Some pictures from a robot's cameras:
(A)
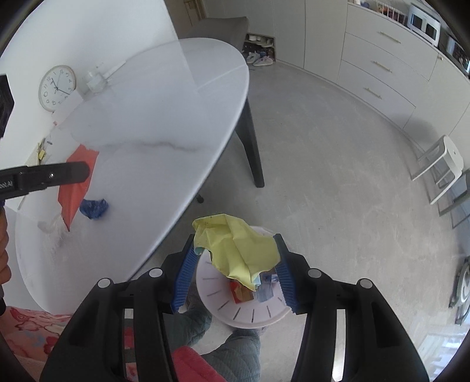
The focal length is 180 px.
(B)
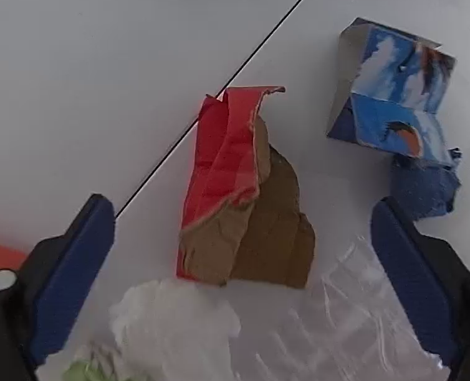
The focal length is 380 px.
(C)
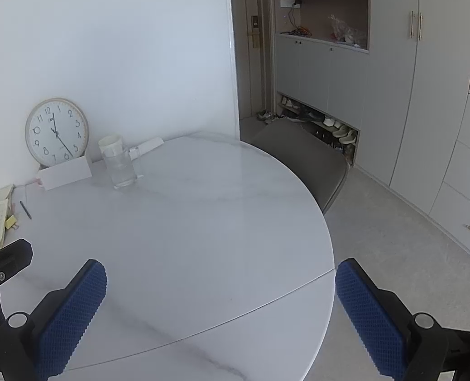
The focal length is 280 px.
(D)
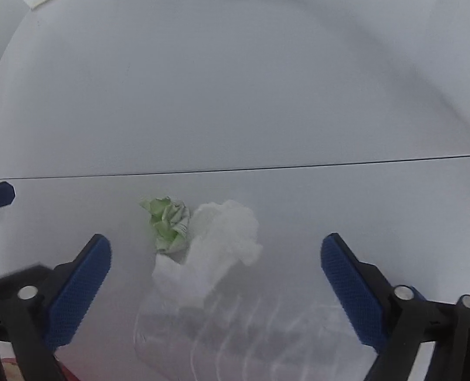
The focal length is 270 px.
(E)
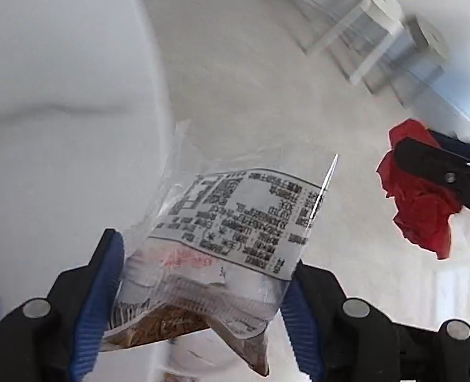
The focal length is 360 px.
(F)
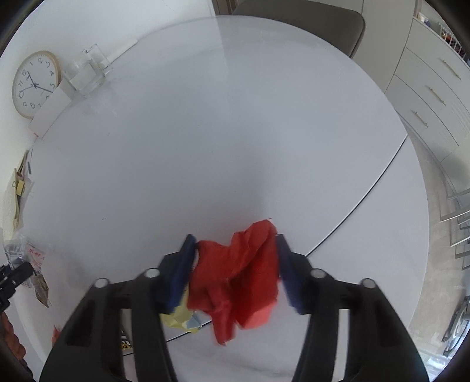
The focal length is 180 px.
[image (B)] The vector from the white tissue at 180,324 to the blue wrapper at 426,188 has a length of 0.113 m.
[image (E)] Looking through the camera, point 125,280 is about 0.103 m away.
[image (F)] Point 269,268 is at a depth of 0.097 m.
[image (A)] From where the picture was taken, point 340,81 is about 1.279 m away.
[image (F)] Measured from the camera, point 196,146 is 0.175 m away.
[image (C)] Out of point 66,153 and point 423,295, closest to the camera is point 66,153.
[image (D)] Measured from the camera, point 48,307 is 0.061 m away.
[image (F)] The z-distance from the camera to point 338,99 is 0.173 m.
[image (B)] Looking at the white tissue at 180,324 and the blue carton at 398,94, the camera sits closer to the white tissue.
